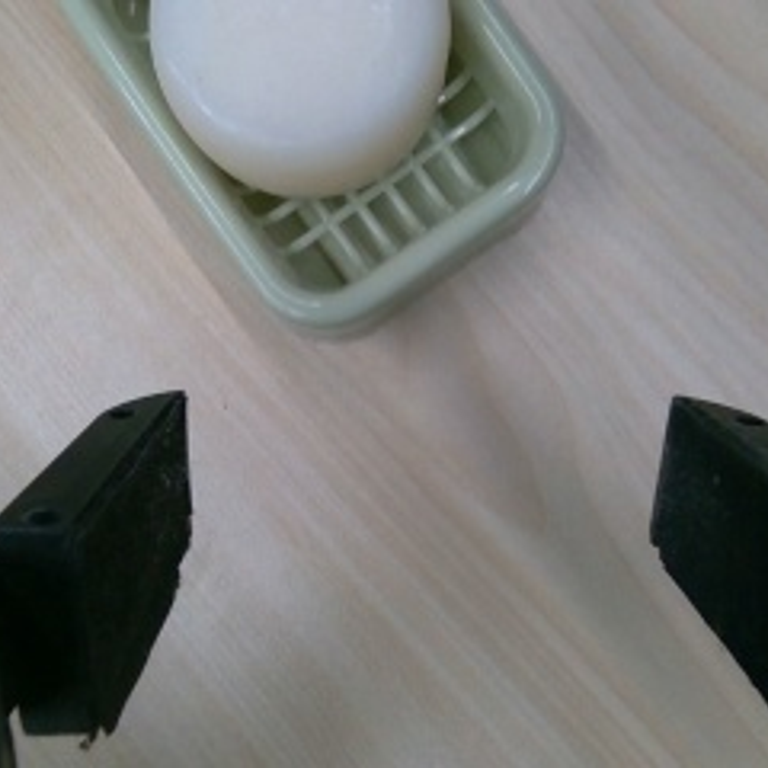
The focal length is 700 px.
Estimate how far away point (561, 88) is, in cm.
19.2
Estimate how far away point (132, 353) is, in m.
0.200
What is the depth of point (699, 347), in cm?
19.0
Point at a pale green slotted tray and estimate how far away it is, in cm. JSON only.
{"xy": [344, 254], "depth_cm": 18.9}
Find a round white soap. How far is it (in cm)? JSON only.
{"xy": [302, 81], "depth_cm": 14.5}
